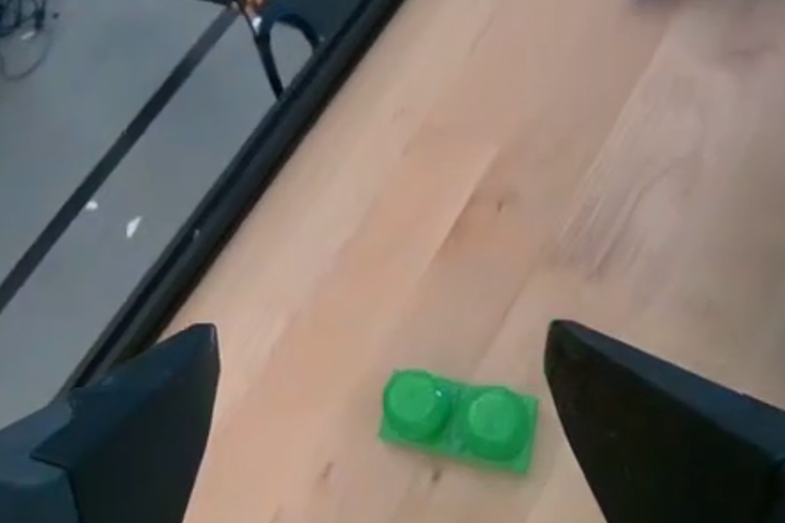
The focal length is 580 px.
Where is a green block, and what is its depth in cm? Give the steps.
Pixel: (466, 422)
Edges: (385, 402), (534, 435)
Size in the image = √((534 − 385)² + (435 − 402)²) = 153 px
Actual size ≈ 6.0 cm
Depth = focal length × actual size ÷ size in the image = 580 × 6.0 ÷ 153 = 22.7 cm
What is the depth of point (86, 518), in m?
0.062
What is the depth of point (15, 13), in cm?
209.7
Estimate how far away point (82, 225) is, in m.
1.548
